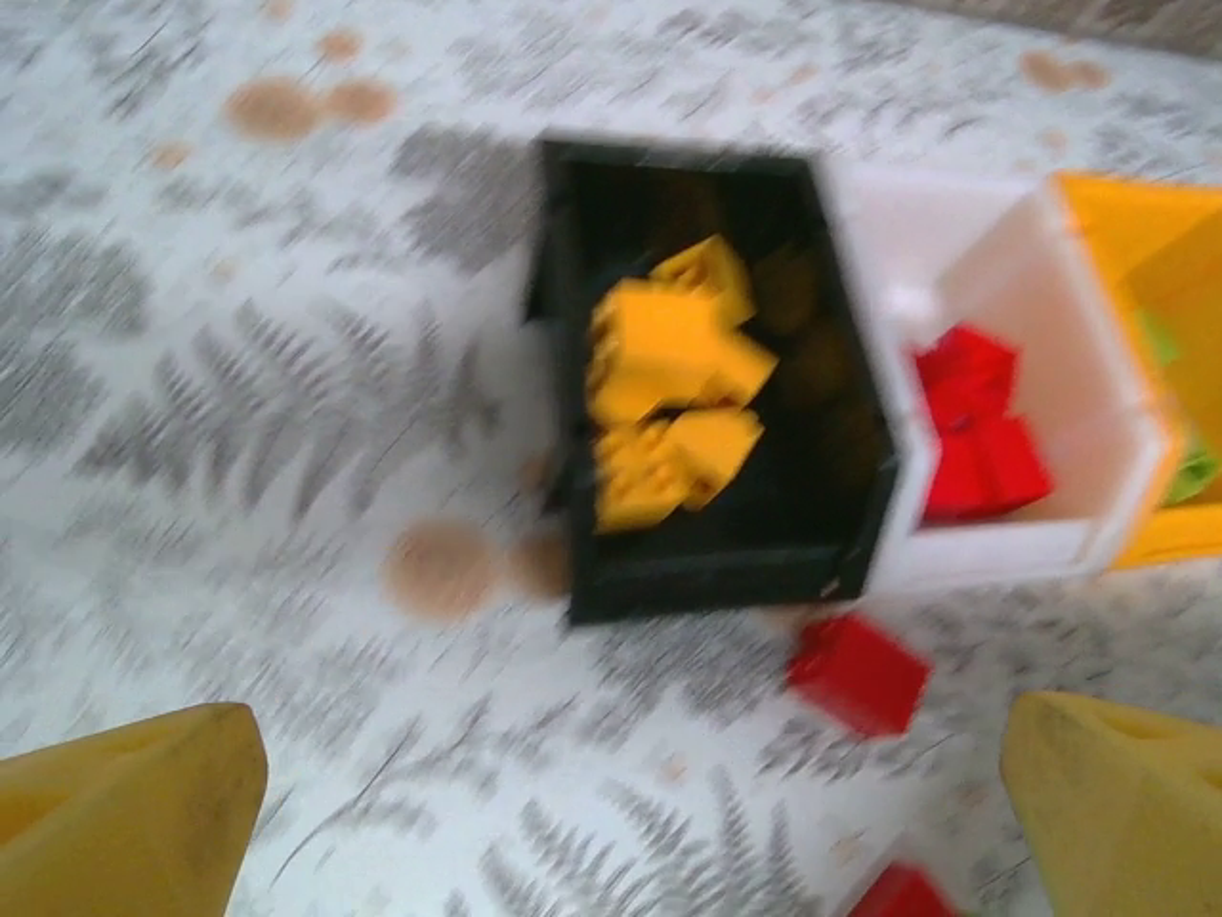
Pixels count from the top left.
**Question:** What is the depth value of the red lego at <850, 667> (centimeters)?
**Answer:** The red lego at <850, 667> has a depth from the camera of 27.9 cm.

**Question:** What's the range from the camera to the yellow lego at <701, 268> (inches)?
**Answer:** From where the picture was taken, the yellow lego at <701, 268> is about 13.6 in away.

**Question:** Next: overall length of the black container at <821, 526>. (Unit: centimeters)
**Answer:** The span of the black container at <821, 526> along its longest direction is 18.0 cm.

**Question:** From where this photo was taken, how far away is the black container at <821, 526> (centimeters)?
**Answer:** The distance from the camera to the black container at <821, 526> is 30.2 cm.

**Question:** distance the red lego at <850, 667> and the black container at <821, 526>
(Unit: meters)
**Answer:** The segment joining the red lego at <850, 667> and the black container at <821, 526> has a length of 0.056 m.

